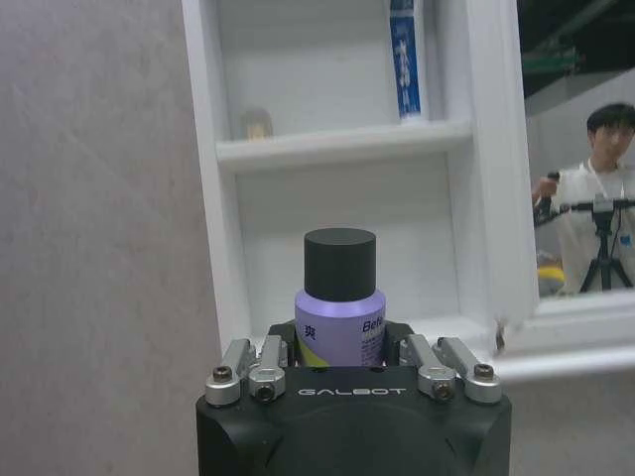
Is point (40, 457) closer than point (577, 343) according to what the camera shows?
No

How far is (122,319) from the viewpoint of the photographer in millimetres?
483

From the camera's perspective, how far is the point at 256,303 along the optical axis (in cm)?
48.8

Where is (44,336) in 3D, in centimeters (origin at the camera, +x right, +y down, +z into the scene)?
(-34.6, 11.7, 48.3)

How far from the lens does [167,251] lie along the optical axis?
1.571 ft

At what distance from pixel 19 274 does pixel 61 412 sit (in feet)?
0.601

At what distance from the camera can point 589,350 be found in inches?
14.50

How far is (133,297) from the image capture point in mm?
481

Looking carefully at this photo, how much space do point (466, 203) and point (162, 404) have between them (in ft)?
1.455

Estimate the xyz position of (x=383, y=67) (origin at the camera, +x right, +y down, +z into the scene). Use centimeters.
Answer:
(7.8, -21.3, 46.8)

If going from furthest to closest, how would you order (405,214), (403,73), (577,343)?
(405,214)
(403,73)
(577,343)

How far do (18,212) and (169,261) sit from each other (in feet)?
0.643

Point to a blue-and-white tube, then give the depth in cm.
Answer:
(402,59), 43.0 cm

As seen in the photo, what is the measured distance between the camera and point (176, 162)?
1.553ft

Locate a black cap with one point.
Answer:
(339, 298)

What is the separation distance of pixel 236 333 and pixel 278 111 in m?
0.265

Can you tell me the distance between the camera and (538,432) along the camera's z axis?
1.659 feet

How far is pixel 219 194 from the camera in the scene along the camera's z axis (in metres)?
0.392
